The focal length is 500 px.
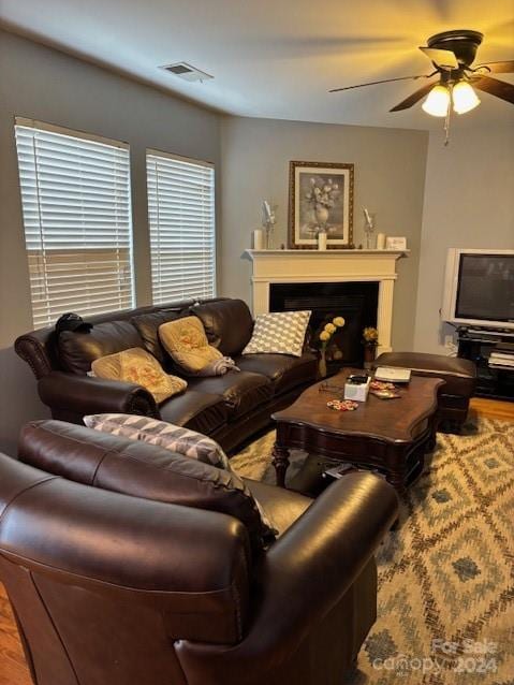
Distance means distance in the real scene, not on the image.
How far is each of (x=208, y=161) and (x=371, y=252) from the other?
6.14 feet

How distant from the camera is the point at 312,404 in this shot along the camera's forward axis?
2.87m

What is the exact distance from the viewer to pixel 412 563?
2238 millimetres

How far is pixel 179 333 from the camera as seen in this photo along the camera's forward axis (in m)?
3.56

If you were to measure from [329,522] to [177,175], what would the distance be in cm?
372

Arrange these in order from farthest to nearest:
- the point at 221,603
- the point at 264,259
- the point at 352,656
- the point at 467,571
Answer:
the point at 264,259 > the point at 467,571 > the point at 352,656 > the point at 221,603

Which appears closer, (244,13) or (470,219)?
(244,13)

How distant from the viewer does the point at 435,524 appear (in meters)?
2.53

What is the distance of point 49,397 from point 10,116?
1.66 metres

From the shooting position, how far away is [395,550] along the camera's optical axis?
233cm

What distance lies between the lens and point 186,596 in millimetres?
928

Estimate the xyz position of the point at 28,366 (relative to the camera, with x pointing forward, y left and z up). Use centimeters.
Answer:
(319, 145, -15)

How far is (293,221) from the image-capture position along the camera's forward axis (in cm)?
509

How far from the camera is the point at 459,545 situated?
7.76 feet

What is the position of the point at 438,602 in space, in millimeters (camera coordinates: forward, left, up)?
(2005, -723, -1037)

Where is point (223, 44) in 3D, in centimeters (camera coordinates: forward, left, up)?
(295, 19, 175)

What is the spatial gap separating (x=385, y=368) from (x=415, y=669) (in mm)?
2007

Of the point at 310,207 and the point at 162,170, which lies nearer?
the point at 162,170

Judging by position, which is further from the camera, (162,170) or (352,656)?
(162,170)

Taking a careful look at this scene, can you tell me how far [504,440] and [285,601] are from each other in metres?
3.04

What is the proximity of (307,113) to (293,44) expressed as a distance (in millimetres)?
1705

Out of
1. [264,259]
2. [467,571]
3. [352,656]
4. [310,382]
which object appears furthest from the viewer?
[264,259]

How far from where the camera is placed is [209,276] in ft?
16.4
